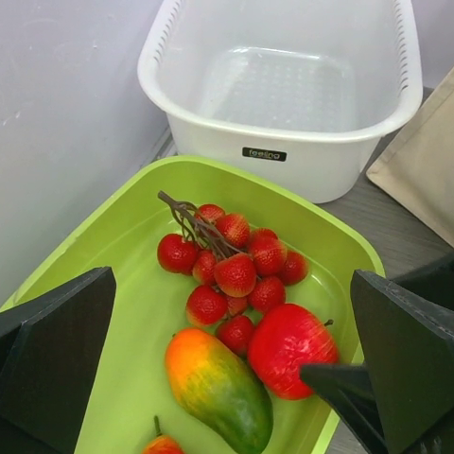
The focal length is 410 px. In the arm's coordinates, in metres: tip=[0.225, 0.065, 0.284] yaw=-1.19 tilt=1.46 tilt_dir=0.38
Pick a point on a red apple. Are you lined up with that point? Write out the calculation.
Red apple: pixel (293, 340)
Going straight down, the gripper lands at: (230, 399)
Gap right in the picture ≈ 0.051 m
Gap up in the picture ≈ 0.042 m
Picture right, in the arm's axes = (cos(yaw), sin(yaw)) = (cos(-1.19), sin(-1.19)) = (0.372, -0.928)
Picture up, in the arm's axes = (-sin(yaw), cos(yaw)) = (0.928, 0.372)
Move = gap right × picture right + gap up × picture up = 0.051 × (0.372, -0.928) + 0.042 × (0.928, 0.372) = (0.058, -0.032) m
Goal = tip + move = (0.225, 0.065) + (0.058, -0.032) = (0.283, 0.033) m
Distance to move = √(0.058² + (-0.032)²) = 0.066 m
Lined up (within 0.02 m)? 0.066 ≥ 0.02, so no
